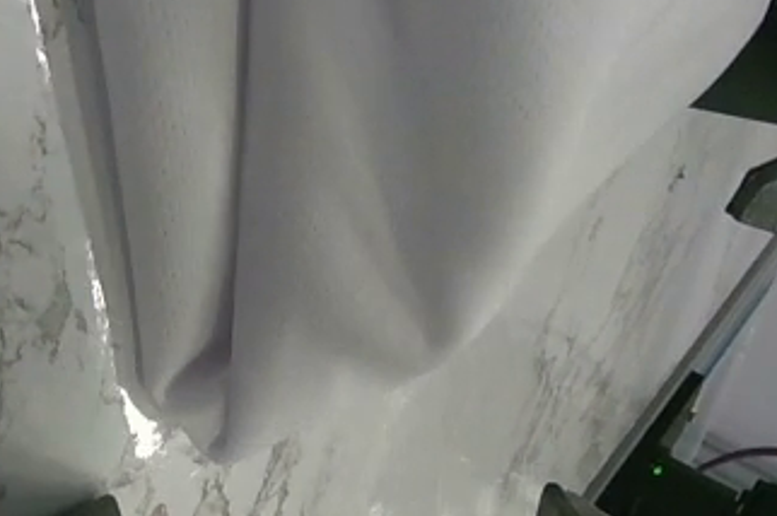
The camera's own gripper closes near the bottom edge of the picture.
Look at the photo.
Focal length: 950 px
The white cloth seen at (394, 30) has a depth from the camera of 11.1 centimetres.
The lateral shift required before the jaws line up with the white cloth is 0.9 centimetres to the right.
